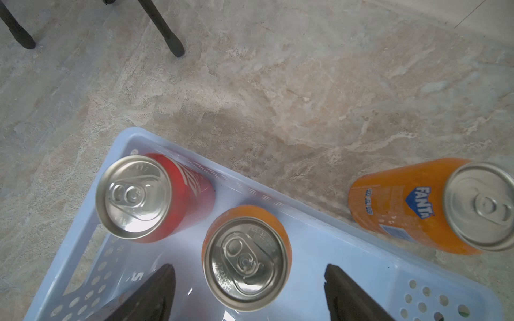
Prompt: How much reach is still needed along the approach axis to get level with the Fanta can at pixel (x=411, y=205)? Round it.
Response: 5 centimetres from the fingertips.

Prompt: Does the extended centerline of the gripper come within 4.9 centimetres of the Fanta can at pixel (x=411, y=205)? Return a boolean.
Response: false

